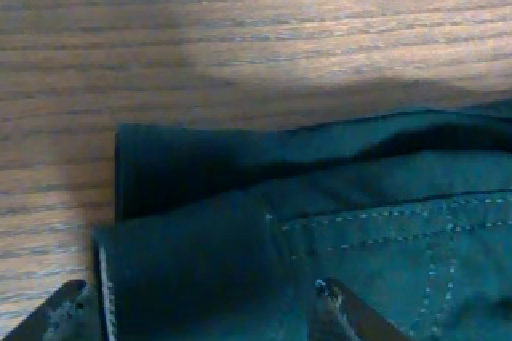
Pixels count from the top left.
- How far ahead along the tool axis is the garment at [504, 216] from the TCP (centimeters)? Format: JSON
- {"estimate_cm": 4.9}
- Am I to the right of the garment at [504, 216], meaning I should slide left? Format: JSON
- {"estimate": false}
